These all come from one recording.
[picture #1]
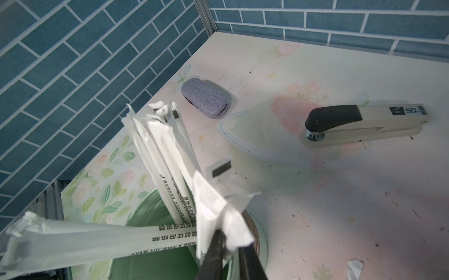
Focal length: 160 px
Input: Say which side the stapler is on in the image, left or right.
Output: right
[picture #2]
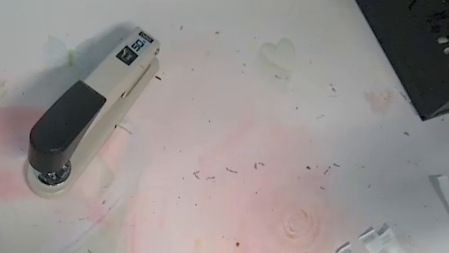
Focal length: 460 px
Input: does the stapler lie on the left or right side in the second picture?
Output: left
